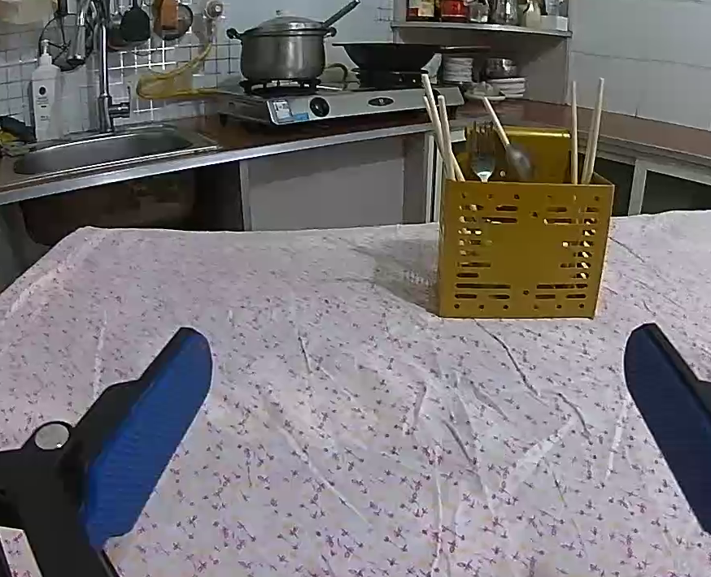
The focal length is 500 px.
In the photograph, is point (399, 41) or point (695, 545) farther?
point (399, 41)

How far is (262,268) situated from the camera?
550mm

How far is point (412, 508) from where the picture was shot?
273 millimetres

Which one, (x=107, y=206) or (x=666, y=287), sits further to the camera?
(x=107, y=206)

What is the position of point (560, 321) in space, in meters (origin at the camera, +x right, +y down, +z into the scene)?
(0.189, 0.036, 0.443)

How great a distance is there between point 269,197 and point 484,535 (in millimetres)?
1065

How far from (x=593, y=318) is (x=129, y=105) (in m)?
1.316

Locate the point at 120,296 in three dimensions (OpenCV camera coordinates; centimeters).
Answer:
(-24.0, 1.7, 47.7)

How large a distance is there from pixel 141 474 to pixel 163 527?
0.207 meters

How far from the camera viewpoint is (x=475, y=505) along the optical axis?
27.0 cm

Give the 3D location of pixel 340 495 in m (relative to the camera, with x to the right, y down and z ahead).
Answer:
(-0.012, 0.125, 0.284)

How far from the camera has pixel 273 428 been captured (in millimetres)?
331

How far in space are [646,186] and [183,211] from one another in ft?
4.071

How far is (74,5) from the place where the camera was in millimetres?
1123

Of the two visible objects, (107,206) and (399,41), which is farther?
(399,41)

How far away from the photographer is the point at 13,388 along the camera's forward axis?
1.088ft

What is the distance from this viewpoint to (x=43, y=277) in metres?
0.496

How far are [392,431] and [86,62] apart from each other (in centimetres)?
141.9

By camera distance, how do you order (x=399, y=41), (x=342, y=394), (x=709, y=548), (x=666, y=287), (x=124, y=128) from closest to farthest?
(x=709, y=548) → (x=342, y=394) → (x=666, y=287) → (x=124, y=128) → (x=399, y=41)

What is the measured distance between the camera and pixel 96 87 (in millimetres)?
1269

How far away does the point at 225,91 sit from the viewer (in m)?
1.386

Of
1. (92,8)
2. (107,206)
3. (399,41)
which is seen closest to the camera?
(107,206)

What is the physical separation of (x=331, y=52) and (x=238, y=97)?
60.3 centimetres
